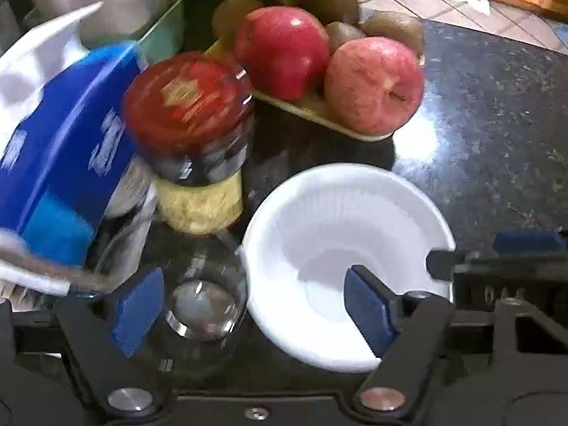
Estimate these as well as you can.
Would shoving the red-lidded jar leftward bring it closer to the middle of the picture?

no

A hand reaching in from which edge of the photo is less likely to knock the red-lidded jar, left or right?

right

